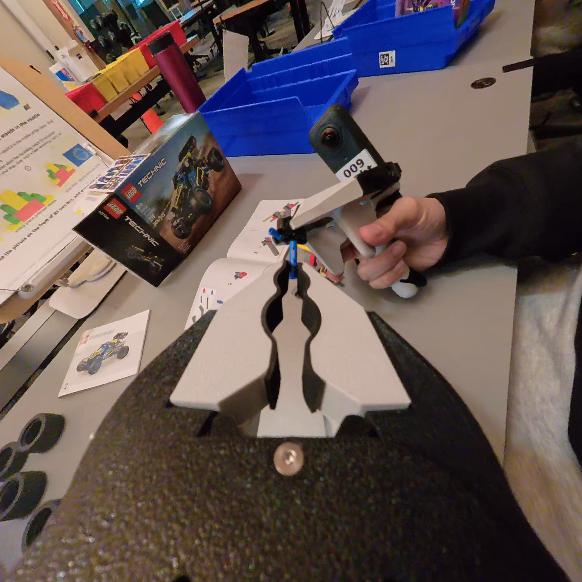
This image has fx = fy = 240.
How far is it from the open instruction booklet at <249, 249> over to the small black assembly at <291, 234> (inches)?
9.4
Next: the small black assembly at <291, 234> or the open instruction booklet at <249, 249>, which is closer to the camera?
small black assembly
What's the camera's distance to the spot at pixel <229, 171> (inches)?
18.0
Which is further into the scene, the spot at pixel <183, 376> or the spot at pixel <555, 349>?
spot at pixel <555, 349>
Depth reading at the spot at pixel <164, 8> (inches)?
158.3
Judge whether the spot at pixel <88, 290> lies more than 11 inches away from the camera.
yes
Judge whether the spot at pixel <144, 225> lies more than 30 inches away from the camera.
no
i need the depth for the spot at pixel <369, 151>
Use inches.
9.8
